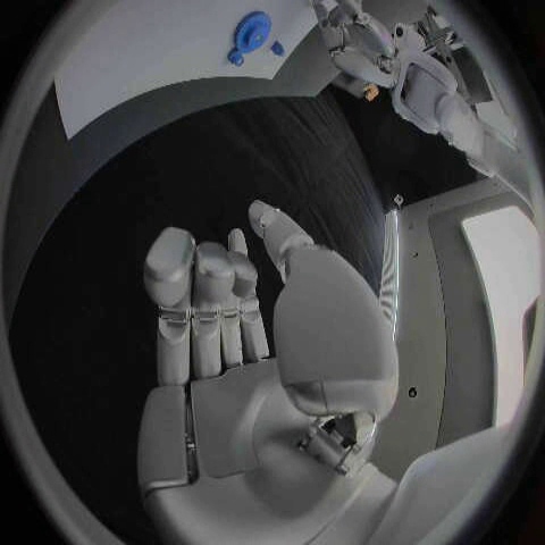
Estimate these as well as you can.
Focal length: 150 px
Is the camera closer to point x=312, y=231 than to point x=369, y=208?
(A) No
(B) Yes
B
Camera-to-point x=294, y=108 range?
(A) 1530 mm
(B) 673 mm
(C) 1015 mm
C
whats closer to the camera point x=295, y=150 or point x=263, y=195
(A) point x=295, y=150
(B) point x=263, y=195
B
